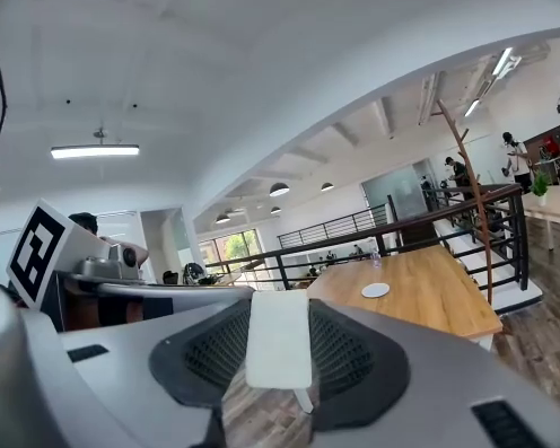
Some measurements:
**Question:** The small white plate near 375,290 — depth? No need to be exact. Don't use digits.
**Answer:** Three feet

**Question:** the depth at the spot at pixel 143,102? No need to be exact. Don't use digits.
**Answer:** Six feet

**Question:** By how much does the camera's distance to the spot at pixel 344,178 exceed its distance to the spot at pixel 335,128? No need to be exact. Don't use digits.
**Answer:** Seven feet

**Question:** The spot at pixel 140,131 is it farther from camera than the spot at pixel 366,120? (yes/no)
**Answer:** No

